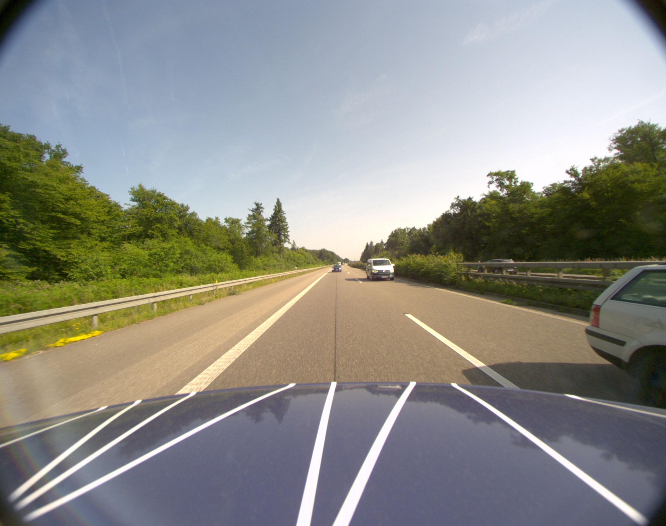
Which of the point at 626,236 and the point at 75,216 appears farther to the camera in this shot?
the point at 626,236

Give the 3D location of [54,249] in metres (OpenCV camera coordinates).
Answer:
(-27.13, -1.60, 22.69)

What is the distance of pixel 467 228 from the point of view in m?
53.3

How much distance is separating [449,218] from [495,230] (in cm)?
1586

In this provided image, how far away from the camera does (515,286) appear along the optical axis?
4547 millimetres

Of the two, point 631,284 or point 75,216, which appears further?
point 75,216

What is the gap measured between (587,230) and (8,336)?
4859 centimetres

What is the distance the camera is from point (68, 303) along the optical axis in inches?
260

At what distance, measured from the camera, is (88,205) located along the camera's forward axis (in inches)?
943

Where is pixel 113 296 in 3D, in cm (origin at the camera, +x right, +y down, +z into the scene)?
(-843, 118, 893)

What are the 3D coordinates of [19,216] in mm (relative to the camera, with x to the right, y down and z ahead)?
(-27777, -4360, 20622)

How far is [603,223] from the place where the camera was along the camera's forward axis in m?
29.4

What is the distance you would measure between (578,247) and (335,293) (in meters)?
38.7

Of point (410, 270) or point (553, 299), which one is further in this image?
point (410, 270)

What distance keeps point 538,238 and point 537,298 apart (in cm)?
4662

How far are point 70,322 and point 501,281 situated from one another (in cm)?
935

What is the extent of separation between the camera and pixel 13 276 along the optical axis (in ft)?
63.1

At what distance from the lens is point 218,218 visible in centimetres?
7775

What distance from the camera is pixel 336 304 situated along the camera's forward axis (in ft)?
31.1

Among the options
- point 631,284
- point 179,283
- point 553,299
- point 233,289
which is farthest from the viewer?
point 233,289

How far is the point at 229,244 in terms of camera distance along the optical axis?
5881cm

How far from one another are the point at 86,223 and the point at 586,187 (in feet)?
197

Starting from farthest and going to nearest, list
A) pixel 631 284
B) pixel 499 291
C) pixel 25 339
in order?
pixel 25 339
pixel 499 291
pixel 631 284
